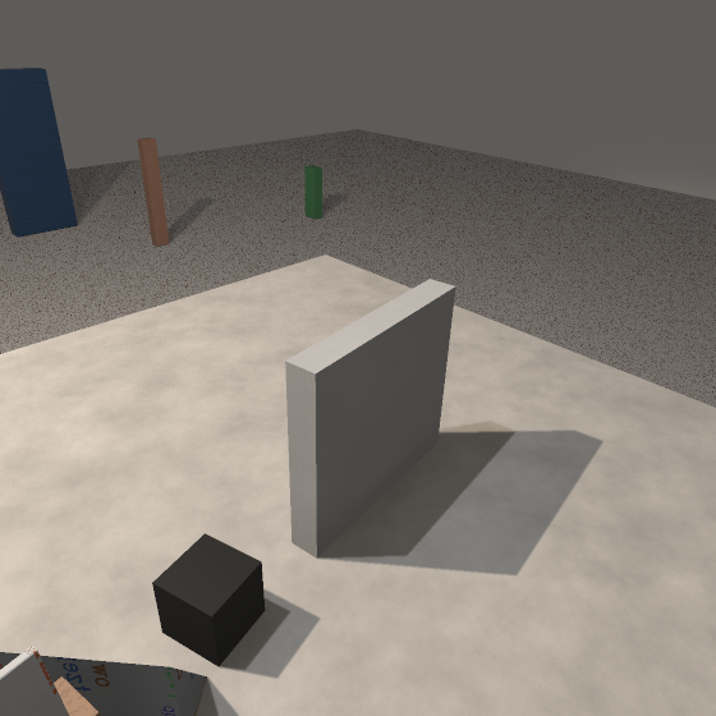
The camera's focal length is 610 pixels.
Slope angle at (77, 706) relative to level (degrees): 0
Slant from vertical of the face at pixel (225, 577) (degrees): 90
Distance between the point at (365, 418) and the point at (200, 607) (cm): 18.1
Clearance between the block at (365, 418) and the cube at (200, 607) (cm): 6.1
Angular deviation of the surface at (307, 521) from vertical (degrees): 0
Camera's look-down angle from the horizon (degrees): 30
